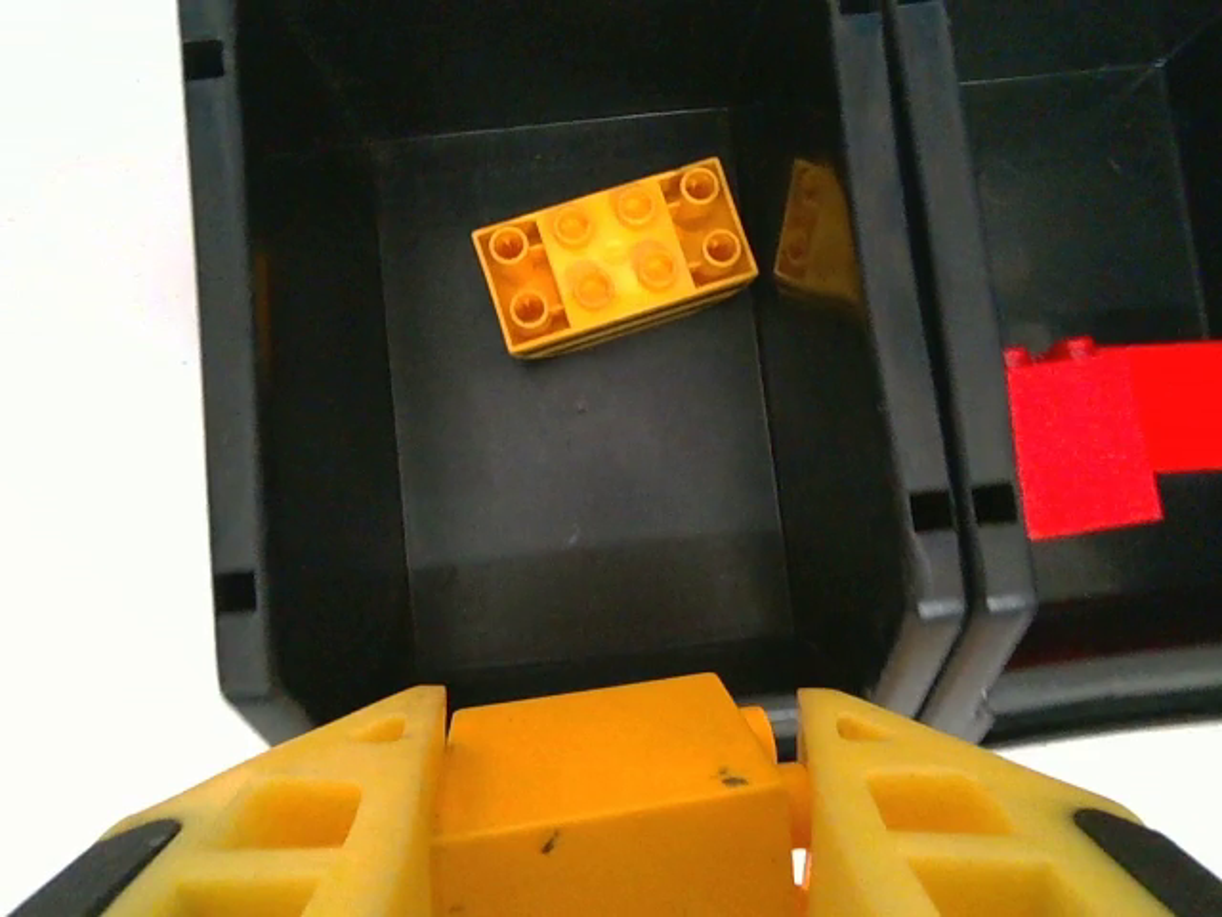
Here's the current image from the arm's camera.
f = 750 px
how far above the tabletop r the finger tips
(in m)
0.10 m
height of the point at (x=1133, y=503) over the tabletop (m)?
0.03 m
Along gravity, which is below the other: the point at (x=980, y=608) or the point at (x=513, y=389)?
The point at (x=513, y=389)
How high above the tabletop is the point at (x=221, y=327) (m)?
0.08 m
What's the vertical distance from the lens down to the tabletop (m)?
0.20 m
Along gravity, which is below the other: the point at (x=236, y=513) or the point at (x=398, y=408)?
The point at (x=398, y=408)
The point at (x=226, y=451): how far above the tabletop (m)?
0.08 m
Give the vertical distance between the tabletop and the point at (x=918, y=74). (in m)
0.08 m
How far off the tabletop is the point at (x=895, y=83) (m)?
0.08 m
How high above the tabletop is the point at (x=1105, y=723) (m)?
0.03 m
